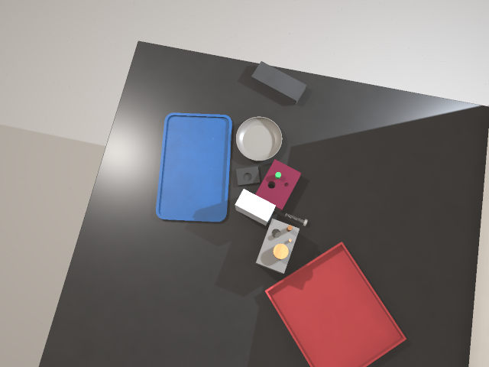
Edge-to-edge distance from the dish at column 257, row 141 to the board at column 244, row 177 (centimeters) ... 1.5cm
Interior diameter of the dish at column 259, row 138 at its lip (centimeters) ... 12.5cm
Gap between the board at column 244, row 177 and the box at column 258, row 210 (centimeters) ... 2.7cm
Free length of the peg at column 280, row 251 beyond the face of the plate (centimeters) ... 2.1cm
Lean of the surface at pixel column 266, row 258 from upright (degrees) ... 90 deg
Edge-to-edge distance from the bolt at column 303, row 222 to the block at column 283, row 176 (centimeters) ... 1.3cm
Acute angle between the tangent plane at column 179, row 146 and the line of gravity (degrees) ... 90 deg
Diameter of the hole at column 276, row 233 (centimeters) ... 2.3cm
